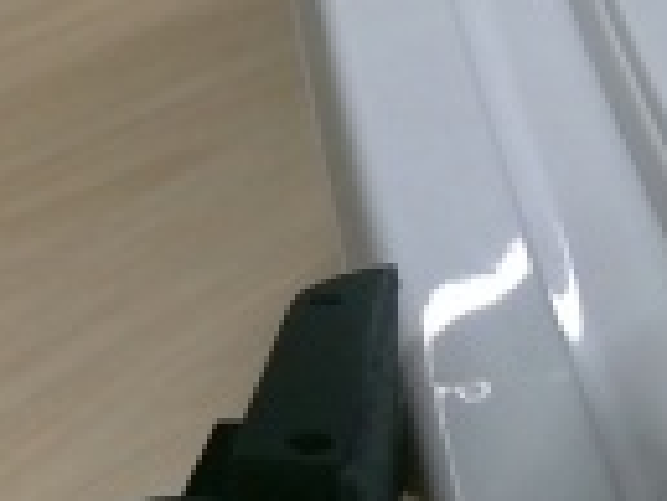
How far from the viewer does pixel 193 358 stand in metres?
0.265

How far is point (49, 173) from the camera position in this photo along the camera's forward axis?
30.1 cm

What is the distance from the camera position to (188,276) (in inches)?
11.02

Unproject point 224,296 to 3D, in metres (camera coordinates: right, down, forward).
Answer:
(-0.025, 0.012, 0.276)

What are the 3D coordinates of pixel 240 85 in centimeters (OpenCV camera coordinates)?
(-2.5, -4.6, 32.0)

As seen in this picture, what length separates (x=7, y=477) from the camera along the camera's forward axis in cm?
24.8

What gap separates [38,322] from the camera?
0.892 ft

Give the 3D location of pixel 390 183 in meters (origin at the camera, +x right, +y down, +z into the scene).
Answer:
(0.008, -0.009, 0.147)

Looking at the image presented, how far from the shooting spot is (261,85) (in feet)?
1.052

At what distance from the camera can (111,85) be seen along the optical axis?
12.61 inches

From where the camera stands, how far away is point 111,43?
1.085 feet

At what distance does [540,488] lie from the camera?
0.348 ft

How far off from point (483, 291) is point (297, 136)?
18.3 centimetres
